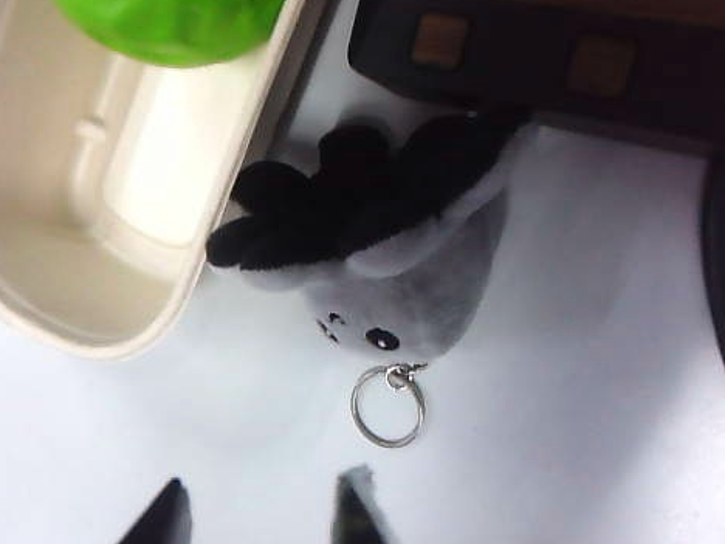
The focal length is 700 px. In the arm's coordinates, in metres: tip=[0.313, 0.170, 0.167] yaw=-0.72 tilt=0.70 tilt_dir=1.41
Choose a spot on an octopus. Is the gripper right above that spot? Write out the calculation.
Octopus: at (417, 275)
Where the gripper would land: (480, 342)
Gap right in the image ≈ -0.003 m
Gap up in the image ≈ 0.024 m
Image right, in the arm's axes = (cos(yaw), sin(yaw)) = (cos(-0.72), sin(-0.72)) = (0.752, -0.659)
Image up, in the arm's axes = (-sin(yaw), cos(yaw)) = (0.659, 0.752)
Move = gap right × image right + gap up × image up = -0.003 × (0.752, -0.659) + 0.024 × (0.659, 0.752) = (0.014, 0.020) m
Target = tip + move = (0.313, 0.170) + (0.014, 0.020) = (0.327, 0.190) m
Length of the move = √(0.014² + 0.020²) = 0.024 m
Lined up (within 0.02 m)? 0.024 ≥ 0.02, so no
